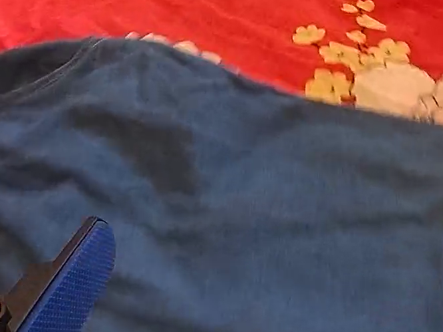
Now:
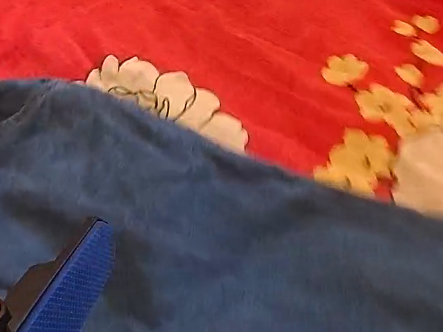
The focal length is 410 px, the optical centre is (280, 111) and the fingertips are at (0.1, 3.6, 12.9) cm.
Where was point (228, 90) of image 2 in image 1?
[226, 51]
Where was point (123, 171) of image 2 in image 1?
[166, 86]
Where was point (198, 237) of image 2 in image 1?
[222, 127]
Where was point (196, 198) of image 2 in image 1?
[219, 103]
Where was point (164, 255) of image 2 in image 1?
[200, 140]
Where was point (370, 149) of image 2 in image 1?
[334, 80]
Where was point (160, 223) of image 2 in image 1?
[196, 117]
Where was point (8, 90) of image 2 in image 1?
[56, 47]
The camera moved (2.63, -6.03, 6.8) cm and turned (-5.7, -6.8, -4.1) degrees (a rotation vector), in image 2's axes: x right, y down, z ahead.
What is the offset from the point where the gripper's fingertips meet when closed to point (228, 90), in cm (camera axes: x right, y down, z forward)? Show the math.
Match in image 1: (226, 51)
Lens distortion: small
Corrected for the turn = (226, 51) rotated by (5.7, 6.8, 4.1) degrees = (280, 7)
Parallax in y = 7 - 90 = -83 px
Pixels from centre = 7 - 111 = -104 px
Depth = (focal length × move down - pixels from centre × move ahead) / parallax = (410 × (-6.03) - (-104) × 6.8) / (-83) = (-2472.3 - (-707.2)) / (-83) = -1765.1 / (-83) = 21.3 cm
Right of the camera = (x - centre x) × depth / focal length = (228 - 280) × 21.3 / 410 = -2.7 cm
Down from the camera = (y - centre y) × depth / focal length = (90 - 111) × 21.3 / 410 = -1.1 cm
From the fingertips = (right, down, depth) - fingertips = (-2.7, -1.1, 21.3) - (0.1, 3.6, 12.9) = (-2.8, -4.7, 8.4) cm
Between the fingers? no
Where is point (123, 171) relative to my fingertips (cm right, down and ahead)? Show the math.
Match in image 1: (166, 86)
Lens distortion: noticeable, but triangulation still works here
Corrected for the turn = (166, 86) rotated by (5.7, 6.8, 4.1) degrees = (219, 40)
Parallax in y = 40 - 171 = -131 px
Pixels from centre = 40 - 111 = -71 px
Depth = (focal length × move down - pixels from centre × move ahead) / parallax = (410 × (-6.03) - (-71) × 6.8) / (-131) = (-2472.3 - (-482.8)) / (-131) = -1989.5 / (-131) = 15.2 cm
Right of the camera ≈ -6.2 cm
Down from the camera ≈ 2.4 cm
From the fingertips = (right, down, depth) - fingertips = (-6.2, 2.4, 15.2) - (0.1, 3.6, 12.9) = (-6.3, -1.2, 2.3) cm
Between the fingers? no
